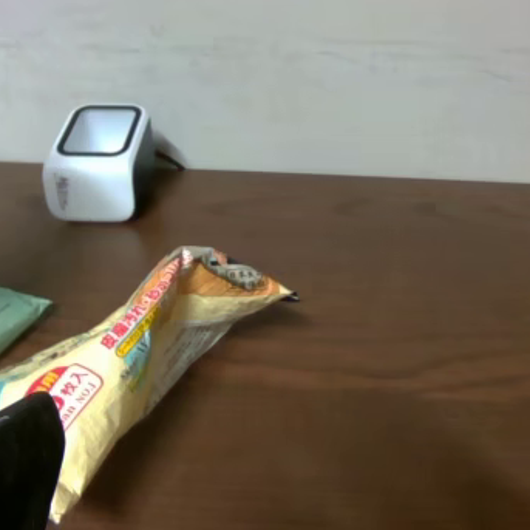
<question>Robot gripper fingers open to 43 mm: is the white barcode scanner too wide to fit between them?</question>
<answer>yep</answer>
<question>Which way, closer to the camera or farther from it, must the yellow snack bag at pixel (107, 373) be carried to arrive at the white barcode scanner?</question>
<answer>farther</answer>
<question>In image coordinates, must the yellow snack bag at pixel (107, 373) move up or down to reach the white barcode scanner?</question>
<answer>up</answer>
